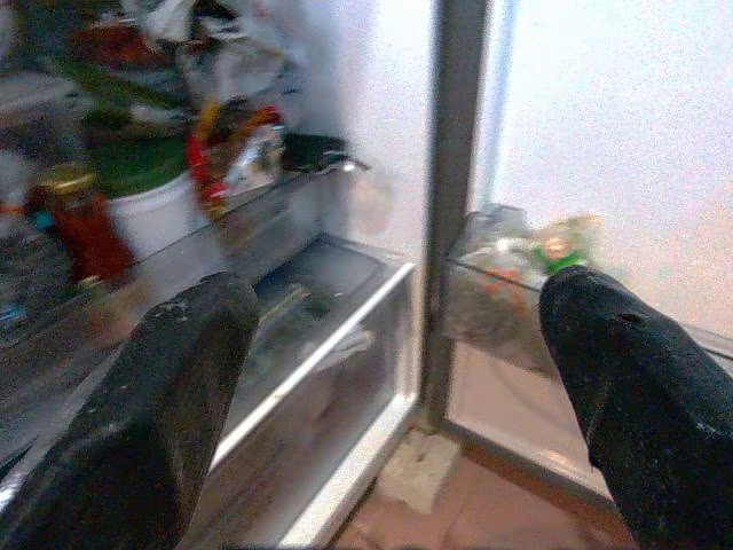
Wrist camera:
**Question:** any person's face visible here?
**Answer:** no, none visible

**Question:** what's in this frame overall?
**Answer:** A blurry view between two black gripper fingers into an open fridge, with food and packages on a shelf, a clear drawer below and more items in the door.

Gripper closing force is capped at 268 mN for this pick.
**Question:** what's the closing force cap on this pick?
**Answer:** The closing force is capped at 268 mN.

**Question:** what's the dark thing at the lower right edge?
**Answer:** a black gripper finger

**Question:** What distance separates the point located at (322, 344) from the camera? Use a full sentence.
**Answer:** Along the camera's viewing axis, the point located at (322, 344) is 497 millimeters out.

**Question:** Okay, the point located at (160, 213) versus pixel (675, 508): which one's closer to the camera? Use a full sentence.
**Answer:** Looking at the point located at (160, 213) and pixel (675, 508), what sits nearer the lens is pixel (675, 508).

